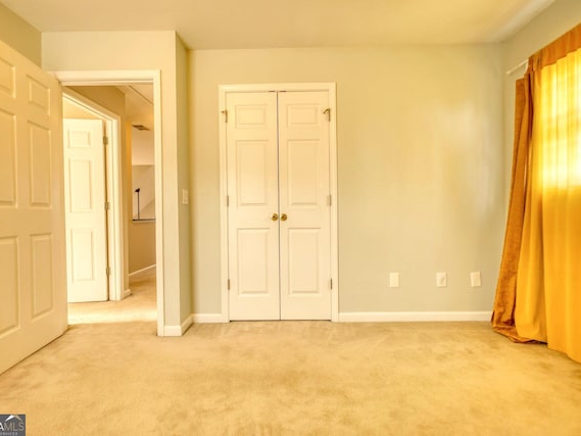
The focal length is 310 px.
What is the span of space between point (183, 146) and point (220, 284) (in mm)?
1255

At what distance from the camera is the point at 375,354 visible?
215 centimetres

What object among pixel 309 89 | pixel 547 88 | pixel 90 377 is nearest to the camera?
pixel 90 377

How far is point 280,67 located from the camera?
2.82 metres

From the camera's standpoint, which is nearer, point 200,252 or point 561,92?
point 561,92

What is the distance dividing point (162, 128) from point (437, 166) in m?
2.40

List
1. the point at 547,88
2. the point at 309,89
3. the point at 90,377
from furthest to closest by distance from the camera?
the point at 309,89, the point at 547,88, the point at 90,377

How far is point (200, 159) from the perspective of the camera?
2.82 m

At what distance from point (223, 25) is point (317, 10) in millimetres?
736

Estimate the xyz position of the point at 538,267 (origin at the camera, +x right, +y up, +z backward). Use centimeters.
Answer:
(181, -36, -231)

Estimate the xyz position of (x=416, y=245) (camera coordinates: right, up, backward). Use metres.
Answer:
(1.14, -0.25, -2.85)

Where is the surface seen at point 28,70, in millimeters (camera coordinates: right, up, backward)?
(-1845, 1033, -2180)

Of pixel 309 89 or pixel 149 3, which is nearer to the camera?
pixel 149 3

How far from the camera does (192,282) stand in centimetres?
281

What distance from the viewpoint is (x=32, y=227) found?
218 centimetres

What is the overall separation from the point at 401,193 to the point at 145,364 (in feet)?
7.94

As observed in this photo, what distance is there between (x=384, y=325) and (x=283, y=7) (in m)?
2.64

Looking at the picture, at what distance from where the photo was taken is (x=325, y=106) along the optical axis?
283 centimetres

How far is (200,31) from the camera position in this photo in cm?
252

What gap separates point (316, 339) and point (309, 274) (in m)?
0.61

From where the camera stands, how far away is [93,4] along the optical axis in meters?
2.18

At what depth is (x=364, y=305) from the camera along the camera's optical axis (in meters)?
2.84

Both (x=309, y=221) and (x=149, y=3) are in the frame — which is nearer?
(x=149, y=3)
